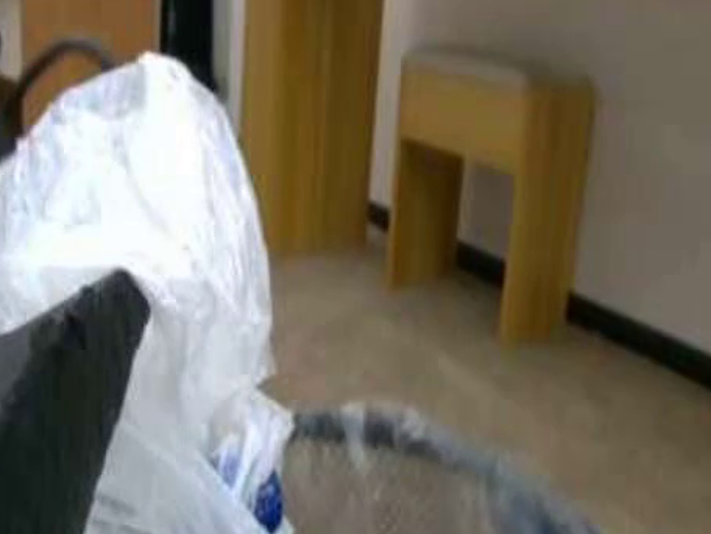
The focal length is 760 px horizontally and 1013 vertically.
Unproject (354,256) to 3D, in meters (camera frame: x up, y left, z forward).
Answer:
(0.018, -0.003, 1.866)

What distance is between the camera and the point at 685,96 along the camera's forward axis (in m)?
1.398

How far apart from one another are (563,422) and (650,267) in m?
0.408

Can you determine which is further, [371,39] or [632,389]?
[371,39]

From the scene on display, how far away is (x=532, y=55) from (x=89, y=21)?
989 millimetres

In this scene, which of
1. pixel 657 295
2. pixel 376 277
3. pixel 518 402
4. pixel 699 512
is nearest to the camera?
pixel 699 512

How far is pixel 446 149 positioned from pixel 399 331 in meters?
0.313

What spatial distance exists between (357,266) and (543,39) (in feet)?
1.892

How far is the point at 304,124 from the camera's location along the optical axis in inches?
70.94

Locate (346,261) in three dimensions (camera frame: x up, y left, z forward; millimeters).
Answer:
(9, 15, 1839)

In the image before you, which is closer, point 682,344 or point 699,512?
point 699,512

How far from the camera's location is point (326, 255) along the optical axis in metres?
1.874

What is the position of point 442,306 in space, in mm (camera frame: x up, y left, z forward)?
(-64, -189, 1619)

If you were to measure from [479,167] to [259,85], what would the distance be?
0.529m

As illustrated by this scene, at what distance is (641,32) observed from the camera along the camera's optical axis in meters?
1.457

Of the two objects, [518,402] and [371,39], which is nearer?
[518,402]

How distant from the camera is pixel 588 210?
1.581m

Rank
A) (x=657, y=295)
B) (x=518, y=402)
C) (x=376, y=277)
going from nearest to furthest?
(x=518, y=402) < (x=657, y=295) < (x=376, y=277)

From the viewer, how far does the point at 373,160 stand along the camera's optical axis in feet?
6.654

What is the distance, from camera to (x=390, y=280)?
1715mm

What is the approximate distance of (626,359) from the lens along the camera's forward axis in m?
1.459

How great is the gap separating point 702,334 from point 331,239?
0.886 m

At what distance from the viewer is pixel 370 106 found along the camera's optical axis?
1.912 m
